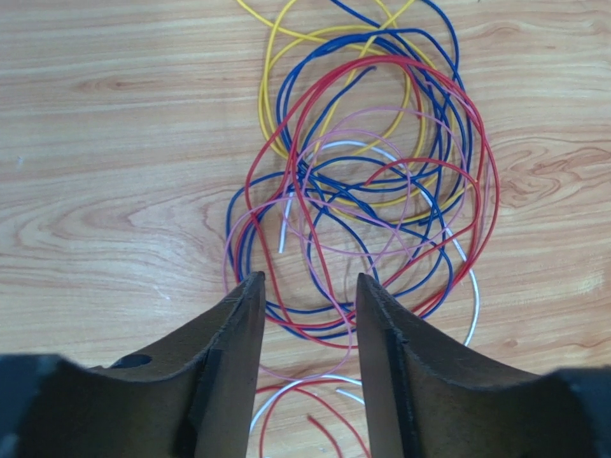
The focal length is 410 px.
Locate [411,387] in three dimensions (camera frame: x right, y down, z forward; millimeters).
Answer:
(17, 25, 65)

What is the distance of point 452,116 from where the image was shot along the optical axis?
233 mm

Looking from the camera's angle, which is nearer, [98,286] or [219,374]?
[219,374]

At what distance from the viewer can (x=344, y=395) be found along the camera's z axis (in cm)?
25.9

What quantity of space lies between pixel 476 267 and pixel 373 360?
0.575ft

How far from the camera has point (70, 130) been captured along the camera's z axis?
20.9cm

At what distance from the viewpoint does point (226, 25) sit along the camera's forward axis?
0.687ft

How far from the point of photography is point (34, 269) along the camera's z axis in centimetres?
21.9

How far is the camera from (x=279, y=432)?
0.26 meters

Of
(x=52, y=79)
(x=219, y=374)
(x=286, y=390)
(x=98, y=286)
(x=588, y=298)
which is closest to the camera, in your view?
(x=219, y=374)

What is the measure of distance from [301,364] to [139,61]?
19.0cm

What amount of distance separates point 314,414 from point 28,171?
21.2 centimetres

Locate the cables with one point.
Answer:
(358, 191)

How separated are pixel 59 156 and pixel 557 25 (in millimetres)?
281

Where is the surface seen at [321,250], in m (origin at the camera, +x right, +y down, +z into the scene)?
(0.009, 0.012, 0.239)

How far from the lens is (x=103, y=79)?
0.21m

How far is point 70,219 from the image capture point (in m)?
0.22
